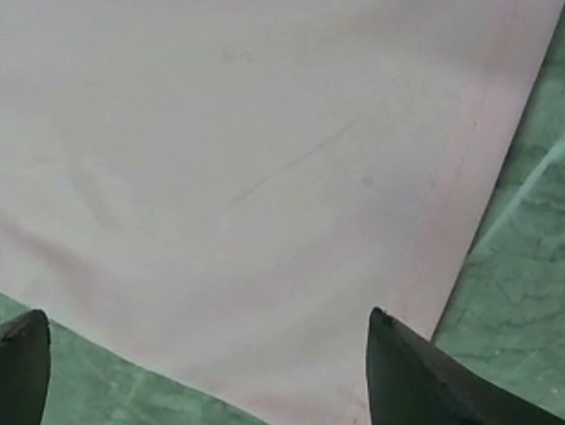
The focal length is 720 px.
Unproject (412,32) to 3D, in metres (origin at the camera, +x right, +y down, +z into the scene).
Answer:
(0.036, -0.050, 0.205)

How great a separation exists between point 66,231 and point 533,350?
18.7 centimetres

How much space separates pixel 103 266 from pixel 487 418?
0.232 m

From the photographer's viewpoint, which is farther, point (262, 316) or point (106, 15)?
point (262, 316)

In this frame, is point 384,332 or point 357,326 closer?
point 384,332

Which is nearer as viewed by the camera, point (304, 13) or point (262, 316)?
point (304, 13)

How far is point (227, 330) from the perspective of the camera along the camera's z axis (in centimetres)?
28.4

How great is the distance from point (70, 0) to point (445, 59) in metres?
0.131

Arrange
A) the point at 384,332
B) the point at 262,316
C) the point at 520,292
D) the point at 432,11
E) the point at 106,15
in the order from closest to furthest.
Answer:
1. the point at 384,332
2. the point at 432,11
3. the point at 520,292
4. the point at 106,15
5. the point at 262,316

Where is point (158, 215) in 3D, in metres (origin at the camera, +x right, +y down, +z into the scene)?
(-0.048, 0.001, 0.274)

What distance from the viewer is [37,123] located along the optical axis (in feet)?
0.920

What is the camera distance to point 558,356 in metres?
0.228

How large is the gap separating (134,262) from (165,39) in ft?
0.314

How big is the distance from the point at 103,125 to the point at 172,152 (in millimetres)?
31

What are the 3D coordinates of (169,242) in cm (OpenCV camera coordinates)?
(-4.4, 1.2, 27.8)

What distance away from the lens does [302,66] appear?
0.732 ft

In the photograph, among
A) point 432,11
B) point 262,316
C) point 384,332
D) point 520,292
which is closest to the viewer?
point 384,332

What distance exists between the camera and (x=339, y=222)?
241mm

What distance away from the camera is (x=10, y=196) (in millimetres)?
305

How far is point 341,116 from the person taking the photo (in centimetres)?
22.5

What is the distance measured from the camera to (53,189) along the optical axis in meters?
0.292

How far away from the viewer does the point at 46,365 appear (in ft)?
0.469

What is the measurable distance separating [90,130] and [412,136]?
0.123 metres
